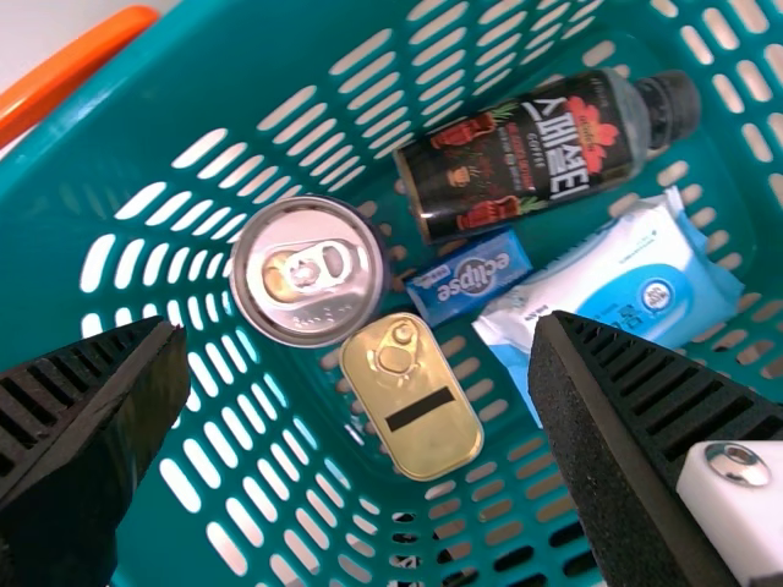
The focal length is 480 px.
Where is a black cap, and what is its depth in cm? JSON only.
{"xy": [669, 108], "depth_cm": 25.2}
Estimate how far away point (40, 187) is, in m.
0.13
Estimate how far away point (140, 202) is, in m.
0.17
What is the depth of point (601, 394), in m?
0.09
